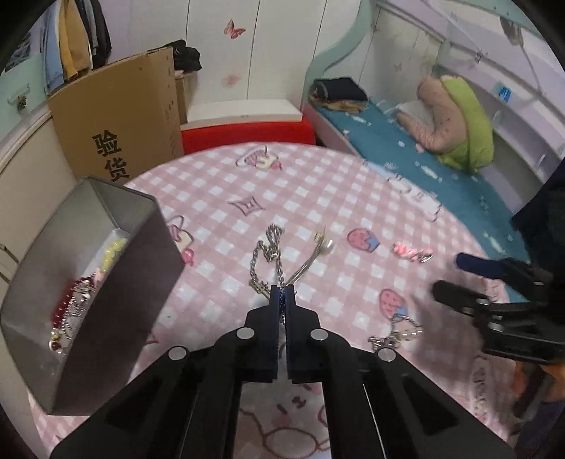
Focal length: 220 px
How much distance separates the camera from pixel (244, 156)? 248 mm.
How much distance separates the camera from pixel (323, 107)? 1138 mm.
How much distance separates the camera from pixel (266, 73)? 1098 mm.
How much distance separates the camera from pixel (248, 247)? 174 mm.
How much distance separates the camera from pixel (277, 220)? 195 mm.
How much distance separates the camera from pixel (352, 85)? 1078 mm.
